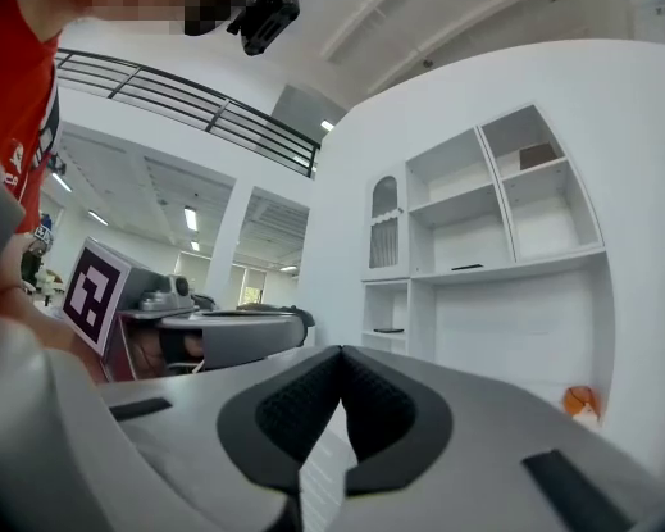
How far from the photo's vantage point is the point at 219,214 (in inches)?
122.66

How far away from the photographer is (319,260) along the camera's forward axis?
6.114 feet

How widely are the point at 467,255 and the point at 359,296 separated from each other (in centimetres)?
74.5

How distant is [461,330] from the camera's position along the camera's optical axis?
0.74 m

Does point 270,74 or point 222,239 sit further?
point 270,74

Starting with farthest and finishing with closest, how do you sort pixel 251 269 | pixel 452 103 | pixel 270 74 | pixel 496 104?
pixel 251 269, pixel 270 74, pixel 452 103, pixel 496 104

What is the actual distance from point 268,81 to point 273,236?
297.6cm

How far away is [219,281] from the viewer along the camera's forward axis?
168.0 centimetres

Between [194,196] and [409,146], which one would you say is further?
[194,196]

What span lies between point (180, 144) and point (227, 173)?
1.997 feet

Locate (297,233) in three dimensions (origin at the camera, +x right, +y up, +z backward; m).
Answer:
(-0.647, 0.589, -3.534)

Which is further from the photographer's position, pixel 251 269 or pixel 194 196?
pixel 251 269

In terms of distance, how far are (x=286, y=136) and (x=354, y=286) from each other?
2.41 m

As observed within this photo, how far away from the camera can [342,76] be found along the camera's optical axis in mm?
3042

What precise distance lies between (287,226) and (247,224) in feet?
2.31

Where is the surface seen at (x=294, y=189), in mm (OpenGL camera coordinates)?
(-479, 932, -2230)

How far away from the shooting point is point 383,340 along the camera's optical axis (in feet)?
3.19

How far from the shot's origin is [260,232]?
145.41 inches

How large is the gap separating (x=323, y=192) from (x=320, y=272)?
96.4 cm

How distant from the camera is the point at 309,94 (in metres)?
2.95

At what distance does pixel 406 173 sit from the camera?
2.856ft

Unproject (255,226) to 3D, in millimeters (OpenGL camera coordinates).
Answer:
(-1419, 710, -3390)

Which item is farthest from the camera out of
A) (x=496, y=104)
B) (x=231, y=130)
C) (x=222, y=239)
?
(x=231, y=130)
